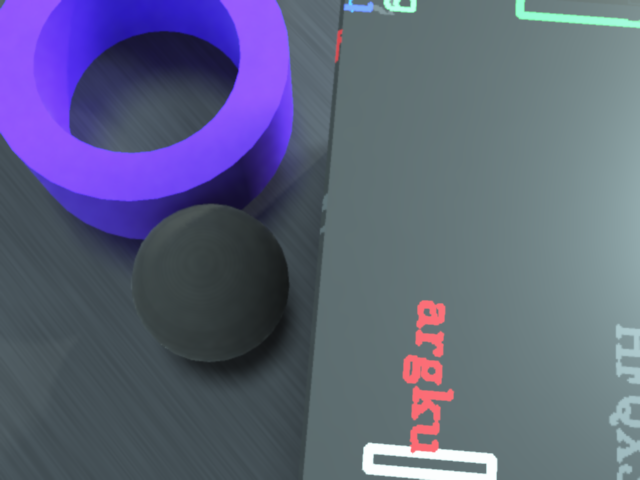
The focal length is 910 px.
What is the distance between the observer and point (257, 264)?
1.010 ft

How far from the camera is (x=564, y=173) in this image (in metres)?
0.157

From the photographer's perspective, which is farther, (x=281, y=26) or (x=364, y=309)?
(x=281, y=26)

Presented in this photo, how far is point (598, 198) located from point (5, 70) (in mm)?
246

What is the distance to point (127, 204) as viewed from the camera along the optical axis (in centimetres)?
32.1

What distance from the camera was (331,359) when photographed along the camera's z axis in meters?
0.148

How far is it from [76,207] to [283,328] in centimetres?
9.1

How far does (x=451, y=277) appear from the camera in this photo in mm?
152

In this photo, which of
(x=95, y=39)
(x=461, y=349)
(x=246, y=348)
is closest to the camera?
(x=461, y=349)

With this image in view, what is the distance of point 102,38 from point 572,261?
27.7 centimetres

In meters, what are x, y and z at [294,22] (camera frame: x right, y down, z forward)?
(-0.011, -0.094, 0.390)

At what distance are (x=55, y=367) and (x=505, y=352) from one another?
9.52 inches

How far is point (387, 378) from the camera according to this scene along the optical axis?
147mm

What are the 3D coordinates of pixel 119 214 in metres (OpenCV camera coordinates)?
(-0.074, -0.009, 0.333)

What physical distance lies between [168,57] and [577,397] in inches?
11.10

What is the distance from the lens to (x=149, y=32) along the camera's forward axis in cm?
38.9

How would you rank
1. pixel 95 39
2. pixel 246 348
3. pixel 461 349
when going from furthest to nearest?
pixel 95 39 → pixel 246 348 → pixel 461 349

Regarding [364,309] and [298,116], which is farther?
[298,116]

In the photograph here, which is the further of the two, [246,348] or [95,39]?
[95,39]

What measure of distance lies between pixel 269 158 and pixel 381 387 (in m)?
0.214

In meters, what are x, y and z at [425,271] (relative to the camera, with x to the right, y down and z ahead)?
(0.018, 0.005, 0.152)

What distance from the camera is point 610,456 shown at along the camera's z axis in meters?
0.143

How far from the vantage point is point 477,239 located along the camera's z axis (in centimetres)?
15.3
